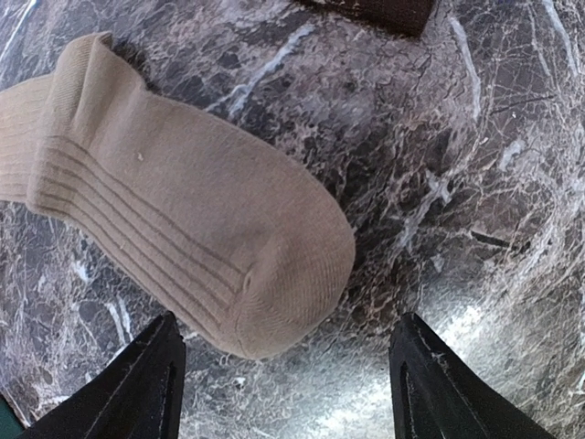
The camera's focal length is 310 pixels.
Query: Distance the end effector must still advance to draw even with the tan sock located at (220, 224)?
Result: I'd say 4.2 cm.
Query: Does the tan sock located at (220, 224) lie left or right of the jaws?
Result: My answer: left.
